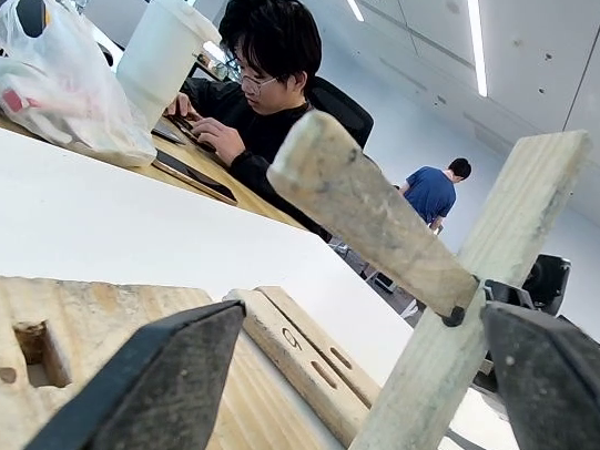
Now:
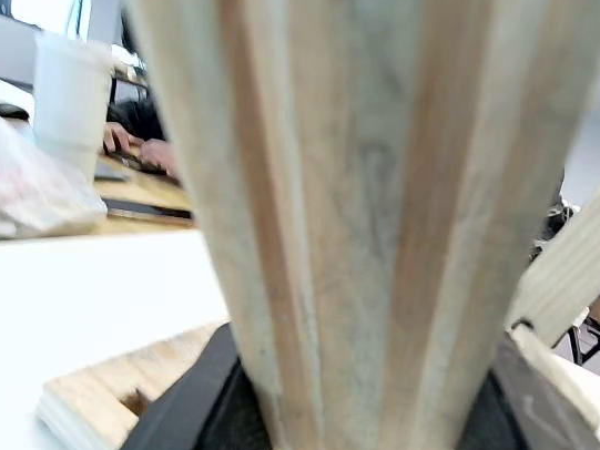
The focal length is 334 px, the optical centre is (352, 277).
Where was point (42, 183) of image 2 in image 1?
[110, 112]
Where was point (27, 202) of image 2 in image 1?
[91, 122]
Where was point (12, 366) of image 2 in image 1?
[30, 243]
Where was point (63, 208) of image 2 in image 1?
[120, 140]
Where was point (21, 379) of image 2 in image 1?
[34, 257]
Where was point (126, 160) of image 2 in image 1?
[183, 127]
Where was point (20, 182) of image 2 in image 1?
[91, 103]
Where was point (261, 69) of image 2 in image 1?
out of view
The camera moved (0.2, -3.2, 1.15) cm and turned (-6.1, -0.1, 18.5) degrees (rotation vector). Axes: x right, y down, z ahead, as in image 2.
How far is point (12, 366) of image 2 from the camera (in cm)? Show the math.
Same point in image 1: (30, 243)
Lens distortion: small
Corrected for the turn = (30, 243) rotated by (6.1, 0.1, -18.5) degrees = (31, 312)
Disparity in y = 312 − 366 = -54 px
Pixels from centre = 312 − 277 = 35 px
Depth = (focal length × move down − pixels from centre × move ahead) ÷ disparity = (334 × (-3.2) − 35 × 1.15) ÷ (-54) = (-1068.8 − 40.25) ÷ (-54) = -1109.05 ÷ (-54) = 20.5 cm
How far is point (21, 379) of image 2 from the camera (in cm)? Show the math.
Same point in image 1: (34, 257)
Lens distortion: small
Corrected for the turn = (34, 257) rotated by (6.1, 0.1, -18.5) degrees = (41, 324)
Disparity in y = 324 − 379 = -55 px
Pixels from centre = 324 − 277 = 47 px
Depth = (focal length × move down − pixels from centre × move ahead) ÷ disparity = (334 × (-3.2) − 47 × 1.15) ÷ (-55) = (-1068.8 − 54.05) ÷ (-55) = -1122.85 ÷ (-55) = 20.4 cm
